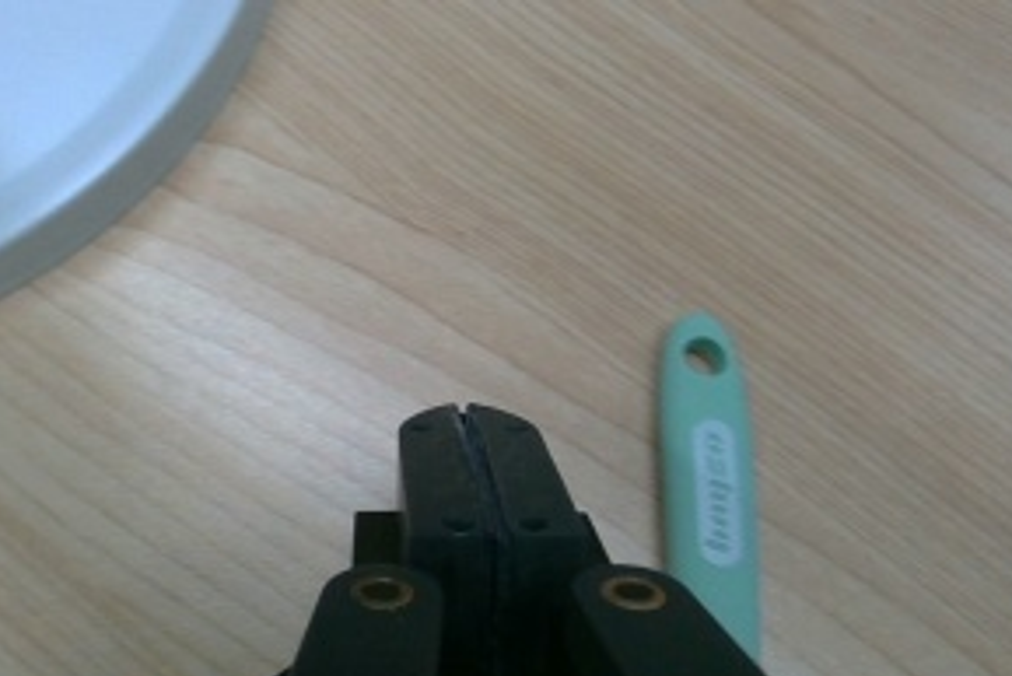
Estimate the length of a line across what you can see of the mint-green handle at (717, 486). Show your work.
Physical size ~ 1.6 cm
Endpoints: (659, 490), (754, 485)
Size in pixels = sqrt((754 - 659)**2 + (490 - 485)**2) = 95 px
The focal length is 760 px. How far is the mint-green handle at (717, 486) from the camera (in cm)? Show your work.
Distance = focal length * physical size / size in pixels = 760 * 1.6 / 95 = 12.8 cm
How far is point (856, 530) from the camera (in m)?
0.13
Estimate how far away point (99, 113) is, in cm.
14.3
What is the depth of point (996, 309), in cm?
14.4
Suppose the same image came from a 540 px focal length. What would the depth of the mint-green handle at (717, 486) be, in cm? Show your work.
Distance = focal length * physical size / size in pixels = 540 * 1.6 / 95 = 9.1 cm
